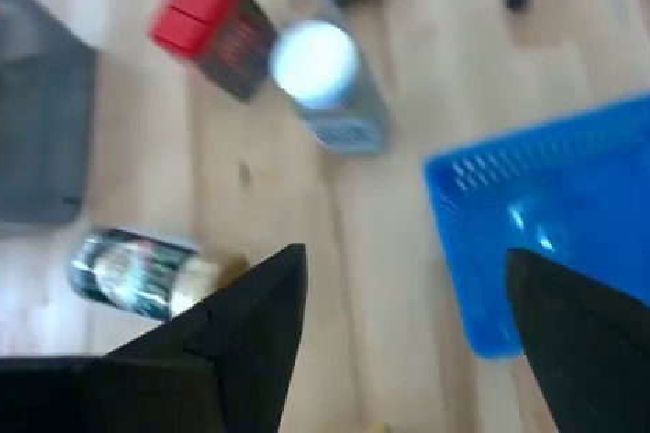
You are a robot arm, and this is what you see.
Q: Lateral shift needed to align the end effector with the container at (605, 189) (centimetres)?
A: My estimate is 14.3 cm right.
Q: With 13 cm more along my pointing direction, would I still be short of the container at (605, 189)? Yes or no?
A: Yes
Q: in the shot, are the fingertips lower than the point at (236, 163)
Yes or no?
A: Yes.
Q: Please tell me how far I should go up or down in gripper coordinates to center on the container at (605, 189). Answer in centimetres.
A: Move 4.5 cm down.
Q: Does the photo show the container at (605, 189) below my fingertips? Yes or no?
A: No.
